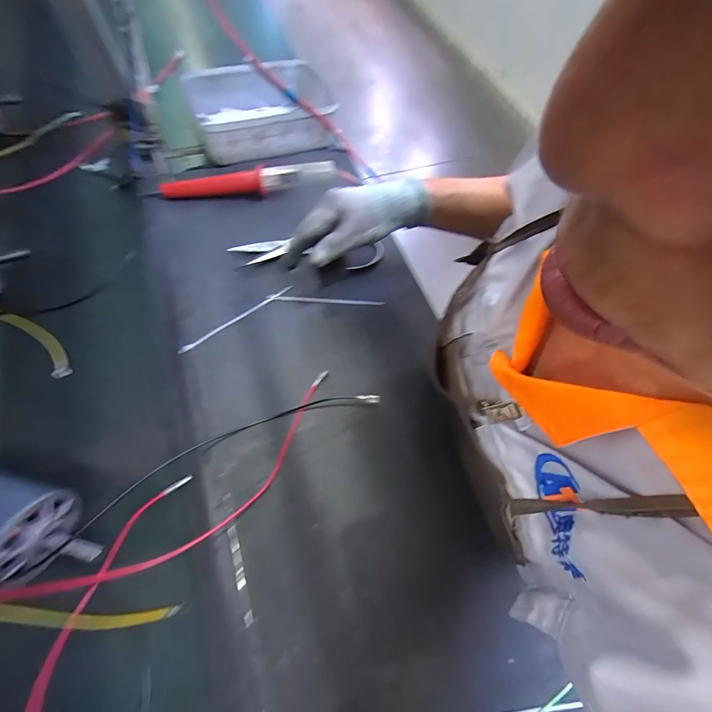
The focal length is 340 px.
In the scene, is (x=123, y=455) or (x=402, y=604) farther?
(x=123, y=455)

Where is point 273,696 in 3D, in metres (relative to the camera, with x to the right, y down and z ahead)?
(-0.065, 0.270, 0.266)

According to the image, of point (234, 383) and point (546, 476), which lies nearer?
point (546, 476)

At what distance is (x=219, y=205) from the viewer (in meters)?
0.504

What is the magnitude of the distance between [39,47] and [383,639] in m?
0.928

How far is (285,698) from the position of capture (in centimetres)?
26.6

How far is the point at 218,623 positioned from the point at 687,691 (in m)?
0.315

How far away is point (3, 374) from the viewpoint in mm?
428

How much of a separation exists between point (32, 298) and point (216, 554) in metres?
0.390

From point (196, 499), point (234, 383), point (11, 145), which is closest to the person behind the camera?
point (196, 499)

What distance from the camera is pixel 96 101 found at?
62.6 cm

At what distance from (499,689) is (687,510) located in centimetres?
26.6

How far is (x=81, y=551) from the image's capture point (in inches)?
10.86

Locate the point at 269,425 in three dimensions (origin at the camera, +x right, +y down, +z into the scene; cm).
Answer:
(-9.4, 7.6, 36.5)

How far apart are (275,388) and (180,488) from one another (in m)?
0.134

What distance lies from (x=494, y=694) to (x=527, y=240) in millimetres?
365

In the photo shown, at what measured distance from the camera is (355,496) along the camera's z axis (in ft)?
1.126

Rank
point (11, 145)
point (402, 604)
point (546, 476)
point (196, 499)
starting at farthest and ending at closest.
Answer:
1. point (11, 145)
2. point (196, 499)
3. point (402, 604)
4. point (546, 476)

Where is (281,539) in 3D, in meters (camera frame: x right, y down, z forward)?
(-0.071, 0.175, 0.319)

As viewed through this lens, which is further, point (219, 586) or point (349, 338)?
point (349, 338)

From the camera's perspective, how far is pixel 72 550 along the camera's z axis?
274 mm

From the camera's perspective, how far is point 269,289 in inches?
17.41

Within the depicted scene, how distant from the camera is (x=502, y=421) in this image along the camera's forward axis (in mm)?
215
